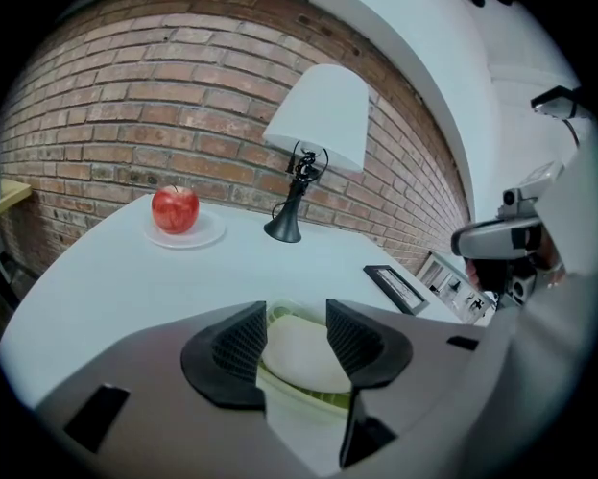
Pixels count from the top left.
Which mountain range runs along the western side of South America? The Andes run along the western side of South America.
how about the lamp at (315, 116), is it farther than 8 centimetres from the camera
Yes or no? yes
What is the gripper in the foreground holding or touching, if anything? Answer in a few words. It seems to be gripping a green-rimmed, pale object.
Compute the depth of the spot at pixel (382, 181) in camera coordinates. ~52.6 centimetres
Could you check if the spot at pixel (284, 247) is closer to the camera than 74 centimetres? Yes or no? yes
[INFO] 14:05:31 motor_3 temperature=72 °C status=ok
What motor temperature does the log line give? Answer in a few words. 72 °C
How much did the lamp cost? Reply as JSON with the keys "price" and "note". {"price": null, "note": "The photo can't show what the lamp cost."}
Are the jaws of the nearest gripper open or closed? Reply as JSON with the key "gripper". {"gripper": "open"}
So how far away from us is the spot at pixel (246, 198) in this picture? ~39.2 centimetres
